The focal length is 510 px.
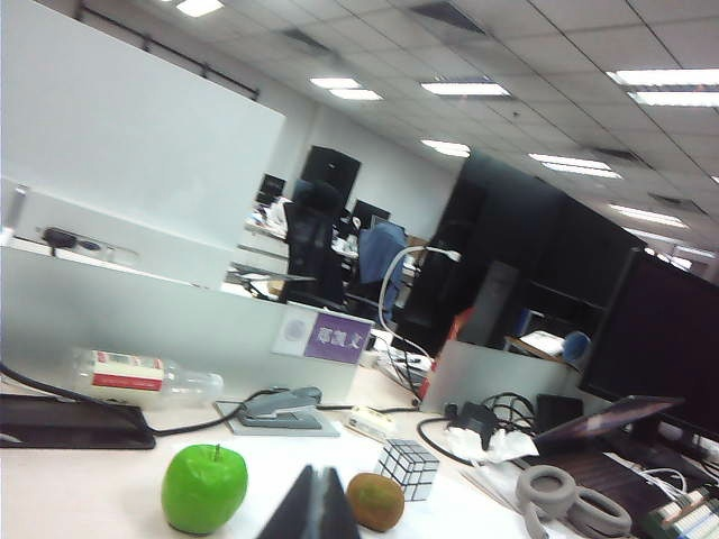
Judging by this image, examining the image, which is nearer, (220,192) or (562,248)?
(220,192)

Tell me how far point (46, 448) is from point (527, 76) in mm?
4961

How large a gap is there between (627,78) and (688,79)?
439mm

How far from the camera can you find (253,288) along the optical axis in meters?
1.195

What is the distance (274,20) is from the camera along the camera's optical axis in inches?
213.06

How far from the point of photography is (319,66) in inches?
247.76

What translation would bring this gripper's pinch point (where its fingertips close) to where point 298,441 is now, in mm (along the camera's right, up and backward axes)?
(-93, -210, -645)

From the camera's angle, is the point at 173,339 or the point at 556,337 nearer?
the point at 173,339

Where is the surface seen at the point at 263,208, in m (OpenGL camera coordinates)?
(-1.011, 0.598, -4.872)

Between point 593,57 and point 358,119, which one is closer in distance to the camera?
point 593,57

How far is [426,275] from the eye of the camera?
4.066 ft

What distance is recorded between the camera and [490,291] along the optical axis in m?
1.212

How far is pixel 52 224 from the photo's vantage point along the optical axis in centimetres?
74.7

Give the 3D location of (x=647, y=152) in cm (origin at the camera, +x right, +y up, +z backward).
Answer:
(300.5, 128.2, -553.6)

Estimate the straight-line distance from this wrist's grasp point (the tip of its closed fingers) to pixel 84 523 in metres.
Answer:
0.464

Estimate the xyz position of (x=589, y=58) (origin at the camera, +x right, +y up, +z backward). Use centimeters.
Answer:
(173.0, 166.7, -403.2)

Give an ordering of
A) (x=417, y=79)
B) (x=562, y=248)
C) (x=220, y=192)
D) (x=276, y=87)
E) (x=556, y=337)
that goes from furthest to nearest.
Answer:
(x=276, y=87), (x=417, y=79), (x=556, y=337), (x=562, y=248), (x=220, y=192)

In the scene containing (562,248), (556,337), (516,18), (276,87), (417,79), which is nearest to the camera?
(562,248)

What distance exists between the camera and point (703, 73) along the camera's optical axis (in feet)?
12.079

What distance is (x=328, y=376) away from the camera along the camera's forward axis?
2.940 feet

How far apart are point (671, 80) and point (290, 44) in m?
3.927

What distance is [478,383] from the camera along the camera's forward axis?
115.1 centimetres

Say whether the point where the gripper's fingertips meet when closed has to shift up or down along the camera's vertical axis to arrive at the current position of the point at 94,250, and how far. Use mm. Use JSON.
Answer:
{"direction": "up", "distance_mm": 68}

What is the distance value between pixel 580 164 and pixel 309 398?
6.723 meters

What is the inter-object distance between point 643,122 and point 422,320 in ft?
15.245

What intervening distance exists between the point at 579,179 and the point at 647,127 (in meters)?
2.350

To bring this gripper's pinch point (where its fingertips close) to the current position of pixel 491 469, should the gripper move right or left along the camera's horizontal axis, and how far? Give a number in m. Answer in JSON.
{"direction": "right", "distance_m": 0.220}
